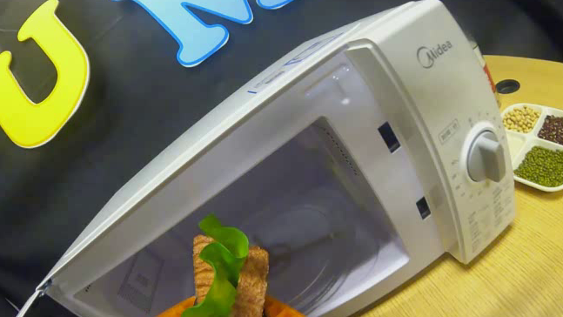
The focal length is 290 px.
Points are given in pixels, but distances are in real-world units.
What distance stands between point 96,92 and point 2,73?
28.4 cm

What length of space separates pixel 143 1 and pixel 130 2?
26 mm

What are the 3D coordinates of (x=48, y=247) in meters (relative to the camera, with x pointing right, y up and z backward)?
(-0.534, -0.230, -0.449)

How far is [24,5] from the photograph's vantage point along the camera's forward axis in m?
0.34

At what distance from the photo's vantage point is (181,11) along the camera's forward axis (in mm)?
431

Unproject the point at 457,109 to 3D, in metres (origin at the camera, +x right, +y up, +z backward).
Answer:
(0.120, 0.039, -0.159)

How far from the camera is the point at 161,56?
17.33 inches

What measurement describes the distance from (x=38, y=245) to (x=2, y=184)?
0.19m

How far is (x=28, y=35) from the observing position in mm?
359

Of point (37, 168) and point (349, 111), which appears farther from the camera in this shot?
point (37, 168)

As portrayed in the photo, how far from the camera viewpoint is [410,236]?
20.0cm

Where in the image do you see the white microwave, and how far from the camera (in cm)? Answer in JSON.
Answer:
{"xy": [430, 124], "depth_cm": 15.6}

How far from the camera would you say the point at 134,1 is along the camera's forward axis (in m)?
0.41

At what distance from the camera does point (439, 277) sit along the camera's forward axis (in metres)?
0.22

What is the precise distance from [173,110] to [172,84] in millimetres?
54

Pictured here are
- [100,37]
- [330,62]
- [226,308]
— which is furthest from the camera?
[100,37]

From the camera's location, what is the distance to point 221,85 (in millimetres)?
470

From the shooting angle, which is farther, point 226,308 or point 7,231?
point 7,231
